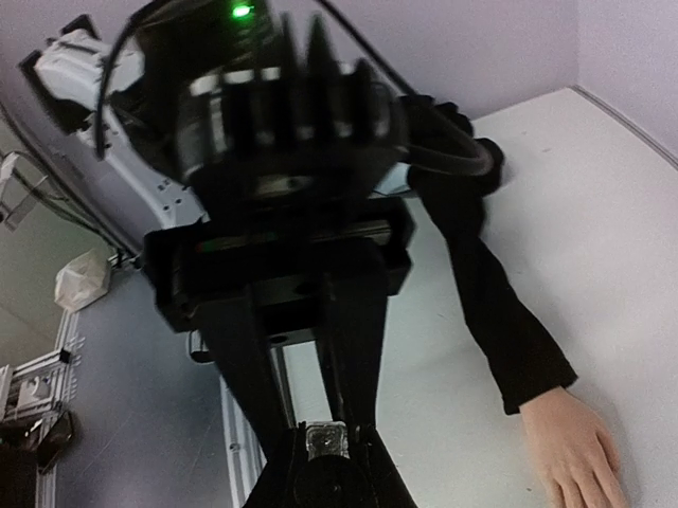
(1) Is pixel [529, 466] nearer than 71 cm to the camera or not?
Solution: yes
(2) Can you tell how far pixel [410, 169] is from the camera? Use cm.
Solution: Maybe 50.7 cm.
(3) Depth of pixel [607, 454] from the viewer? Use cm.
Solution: About 25.1 cm from the camera.
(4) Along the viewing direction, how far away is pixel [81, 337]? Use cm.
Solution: Pixel [81, 337] sits about 65.9 cm away.
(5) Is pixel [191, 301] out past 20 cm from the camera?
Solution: no
